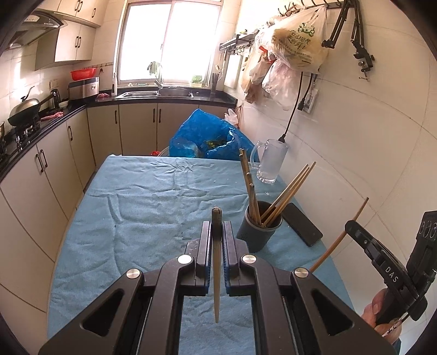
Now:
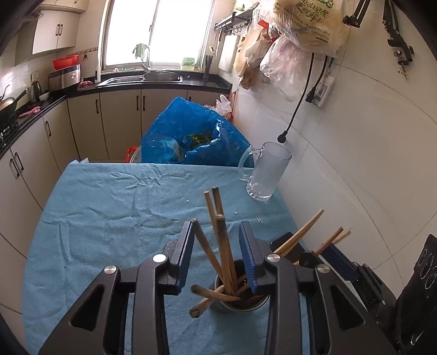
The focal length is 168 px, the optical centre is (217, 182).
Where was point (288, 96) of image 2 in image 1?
[285, 107]
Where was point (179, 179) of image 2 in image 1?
[206, 167]
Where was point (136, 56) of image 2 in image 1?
[151, 73]
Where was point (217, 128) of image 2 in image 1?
[230, 133]
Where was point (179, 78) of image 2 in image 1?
[190, 94]
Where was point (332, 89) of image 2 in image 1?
[316, 98]
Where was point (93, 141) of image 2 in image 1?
[110, 149]
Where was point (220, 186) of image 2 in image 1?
[237, 173]
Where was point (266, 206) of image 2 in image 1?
[272, 186]
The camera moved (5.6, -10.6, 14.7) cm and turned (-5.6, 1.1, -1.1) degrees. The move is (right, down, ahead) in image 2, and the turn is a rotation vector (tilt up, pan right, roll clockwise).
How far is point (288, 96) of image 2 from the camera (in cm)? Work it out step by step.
In image 1: (285, 107)
Lens distortion: too large to triangulate
Depth: about 49.8 cm
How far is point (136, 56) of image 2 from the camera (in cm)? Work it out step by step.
In image 1: (151, 73)
Lens distortion: too large to triangulate
Depth: about 109.2 cm
